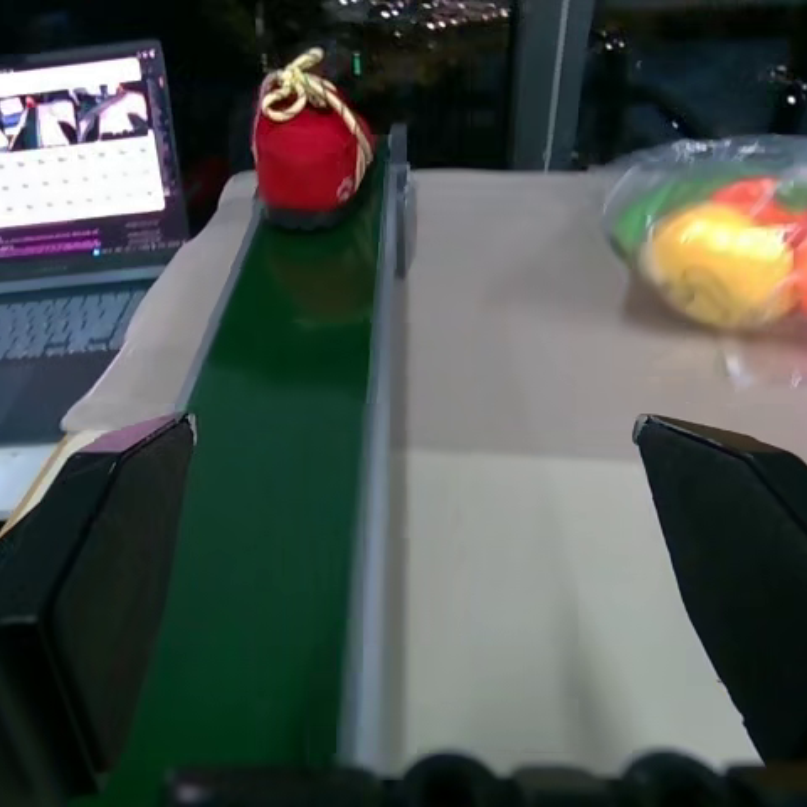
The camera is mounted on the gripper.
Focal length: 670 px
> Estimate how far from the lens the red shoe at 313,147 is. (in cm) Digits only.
33.4
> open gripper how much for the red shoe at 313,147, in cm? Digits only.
6.0
